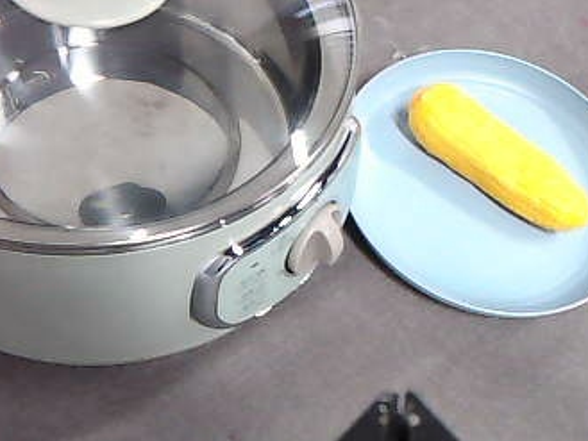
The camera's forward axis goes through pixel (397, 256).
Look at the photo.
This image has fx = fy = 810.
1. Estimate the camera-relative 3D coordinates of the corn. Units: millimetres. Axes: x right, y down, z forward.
(35, -82, 507)
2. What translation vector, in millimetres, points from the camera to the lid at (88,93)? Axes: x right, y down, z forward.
(-170, -90, 449)
